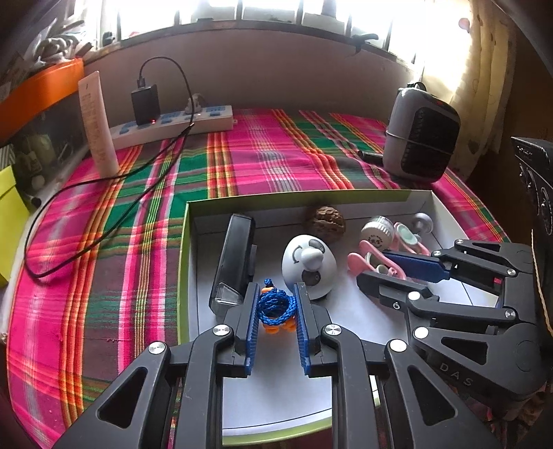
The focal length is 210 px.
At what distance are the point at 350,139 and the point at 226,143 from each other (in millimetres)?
214

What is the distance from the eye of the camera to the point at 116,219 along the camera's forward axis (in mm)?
168

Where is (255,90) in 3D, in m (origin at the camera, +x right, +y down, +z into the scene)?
(-0.047, -0.330, 0.407)

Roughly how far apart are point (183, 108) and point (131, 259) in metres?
0.40

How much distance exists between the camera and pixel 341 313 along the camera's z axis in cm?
13.1

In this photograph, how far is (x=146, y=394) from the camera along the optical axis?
4.1 centimetres

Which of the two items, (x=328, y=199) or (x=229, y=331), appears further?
(x=328, y=199)

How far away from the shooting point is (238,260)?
0.399 ft

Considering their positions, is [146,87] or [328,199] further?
[146,87]

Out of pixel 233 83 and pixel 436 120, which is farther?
pixel 233 83

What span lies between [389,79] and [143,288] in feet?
2.39

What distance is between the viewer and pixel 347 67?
39.9 centimetres

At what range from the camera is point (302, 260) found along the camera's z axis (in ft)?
0.43

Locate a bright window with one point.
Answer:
[311,13]

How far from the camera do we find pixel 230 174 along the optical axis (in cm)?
22.1

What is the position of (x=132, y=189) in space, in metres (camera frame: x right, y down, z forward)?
(-0.164, -0.051, 0.200)

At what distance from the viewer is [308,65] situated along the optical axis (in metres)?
0.39

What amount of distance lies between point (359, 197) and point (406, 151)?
13.2cm
